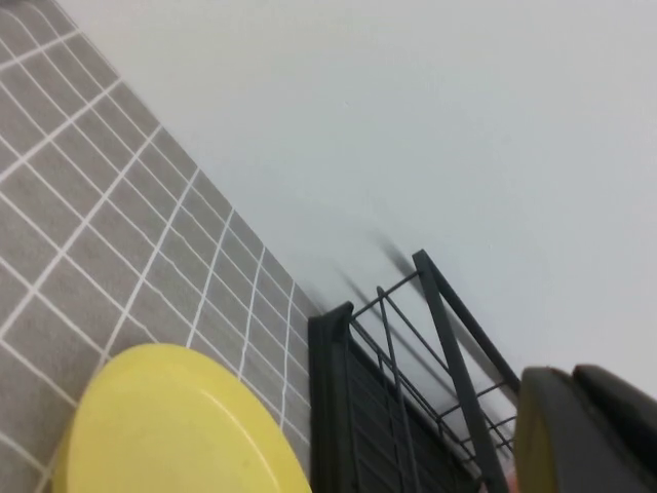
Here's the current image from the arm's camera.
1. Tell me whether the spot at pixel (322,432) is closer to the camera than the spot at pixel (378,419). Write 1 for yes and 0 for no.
1
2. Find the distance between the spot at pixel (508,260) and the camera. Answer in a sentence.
The depth is 60.3 cm.
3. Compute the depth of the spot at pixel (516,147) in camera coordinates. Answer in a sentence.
It's about 54.5 cm away.
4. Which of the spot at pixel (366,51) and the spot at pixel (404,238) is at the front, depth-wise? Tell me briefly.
Going with the spot at pixel (366,51).
